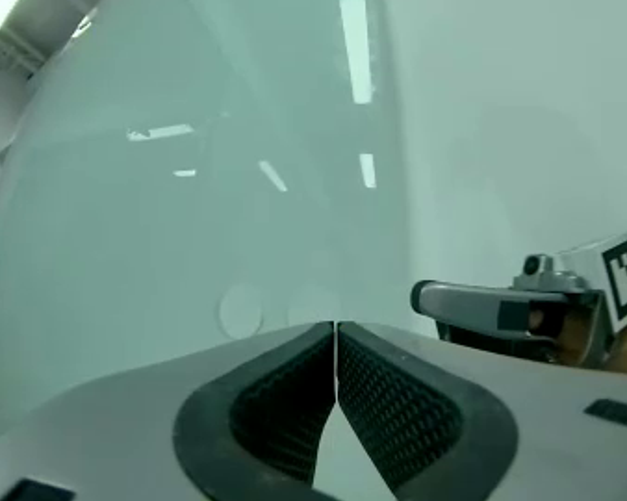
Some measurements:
Q: Compute the depth of the surface at (455, 93) in camera coordinates. Measure in cm. Roughly is fine.
A: 44cm
Q: Camera-to-surface at (151, 225) range in cm? Roughly is fine.
A: 57cm
Q: Does the gap between the lens and the surface at (375, 303) exceed 20cm?
A: yep
Q: What's the depth to the surface at (78, 166) in cm? Roughly is fine.
A: 62cm
Q: How far back from the lens is the surface at (462, 275) in cm? Roughly is fine.
A: 41cm
